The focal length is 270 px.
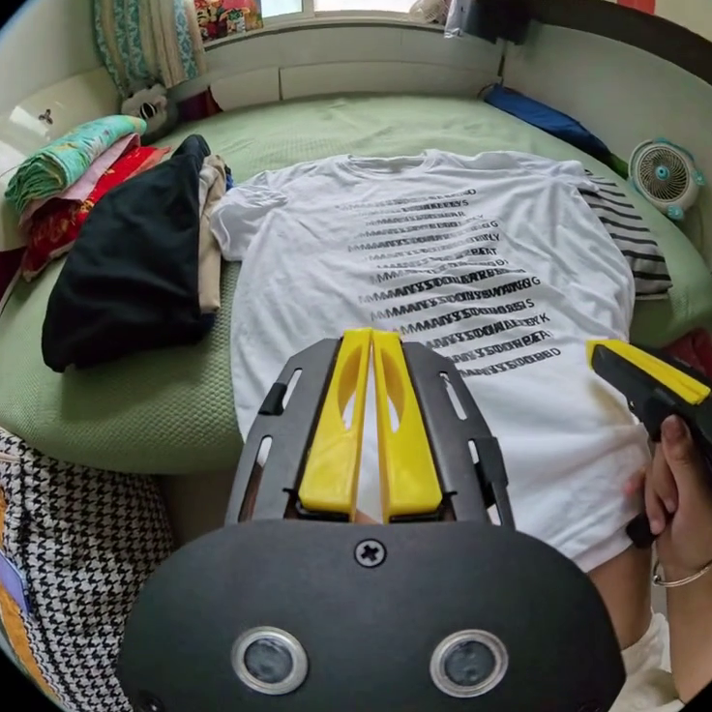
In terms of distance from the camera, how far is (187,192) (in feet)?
1.098

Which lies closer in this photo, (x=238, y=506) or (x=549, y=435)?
(x=238, y=506)

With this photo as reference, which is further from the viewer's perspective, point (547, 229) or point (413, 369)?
point (547, 229)

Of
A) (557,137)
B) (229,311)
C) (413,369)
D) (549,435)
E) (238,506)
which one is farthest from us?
(557,137)

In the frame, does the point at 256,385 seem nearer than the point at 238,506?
No

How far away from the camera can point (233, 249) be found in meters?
0.399

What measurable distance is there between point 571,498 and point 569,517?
2.0 cm

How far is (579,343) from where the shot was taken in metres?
0.281

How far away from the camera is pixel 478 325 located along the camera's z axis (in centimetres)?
31.4

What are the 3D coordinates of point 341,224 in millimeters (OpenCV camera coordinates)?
(-26, -224, 432)

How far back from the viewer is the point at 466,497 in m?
0.062

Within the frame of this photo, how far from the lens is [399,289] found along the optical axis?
34.8cm

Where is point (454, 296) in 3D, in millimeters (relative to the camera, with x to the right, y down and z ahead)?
(128, -78, 333)

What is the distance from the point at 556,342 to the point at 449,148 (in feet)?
2.137

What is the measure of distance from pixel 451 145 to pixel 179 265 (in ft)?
2.528

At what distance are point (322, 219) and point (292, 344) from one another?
253 millimetres

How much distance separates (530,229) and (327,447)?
0.499 metres

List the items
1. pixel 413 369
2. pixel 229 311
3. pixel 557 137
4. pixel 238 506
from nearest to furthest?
pixel 238 506
pixel 413 369
pixel 229 311
pixel 557 137

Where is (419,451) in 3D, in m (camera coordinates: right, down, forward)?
(0.018, 0.028, 0.074)

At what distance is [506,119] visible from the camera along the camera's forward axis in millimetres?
880

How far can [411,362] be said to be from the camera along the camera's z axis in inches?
4.04

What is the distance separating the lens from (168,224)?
0.325 metres

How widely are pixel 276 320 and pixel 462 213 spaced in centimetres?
37.5
